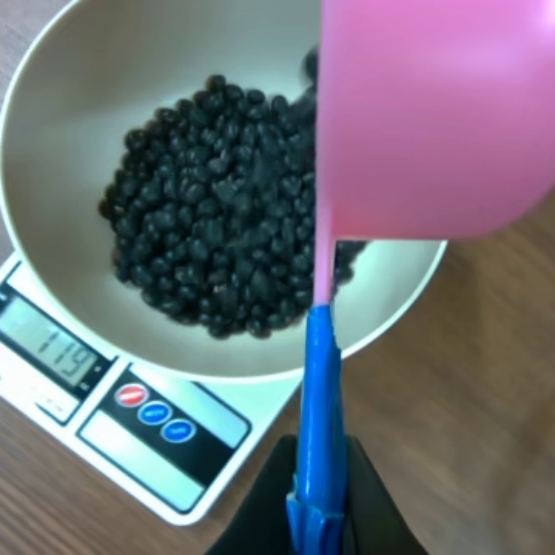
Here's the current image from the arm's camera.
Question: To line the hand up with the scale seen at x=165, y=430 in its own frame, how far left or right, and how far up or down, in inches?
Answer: left by 3.0 inches and down by 3.8 inches

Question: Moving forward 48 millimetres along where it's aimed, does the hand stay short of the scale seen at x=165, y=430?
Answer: yes

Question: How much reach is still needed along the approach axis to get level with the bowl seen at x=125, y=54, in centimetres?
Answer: ~15.6 centimetres

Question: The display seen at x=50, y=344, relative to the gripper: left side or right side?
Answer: left

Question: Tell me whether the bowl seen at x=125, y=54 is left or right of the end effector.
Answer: left

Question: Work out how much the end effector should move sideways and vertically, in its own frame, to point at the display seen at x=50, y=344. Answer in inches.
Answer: left by 5.2 inches and down by 2.3 inches

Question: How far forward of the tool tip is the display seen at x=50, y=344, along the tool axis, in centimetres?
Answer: ~13.3 centimetres

